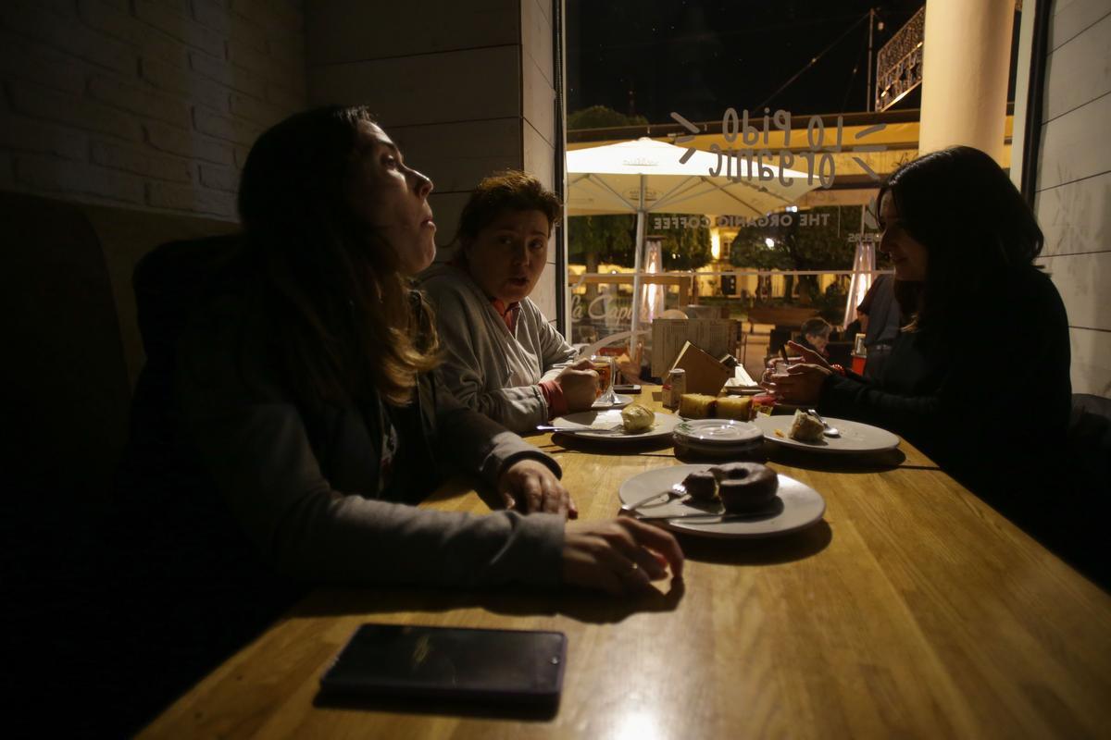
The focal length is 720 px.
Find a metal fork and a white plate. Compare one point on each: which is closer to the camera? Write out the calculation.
Metal fork: at (582, 428), depth ≈ 115.9 cm
White plate: at (754, 527), depth ≈ 73.7 cm
Compare the depths: 73.7 < 115.9
Closer: white plate
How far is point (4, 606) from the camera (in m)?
0.811
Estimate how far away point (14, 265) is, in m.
0.923
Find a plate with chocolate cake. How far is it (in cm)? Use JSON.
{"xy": [722, 500], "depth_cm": 78.3}
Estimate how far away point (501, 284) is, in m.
1.463
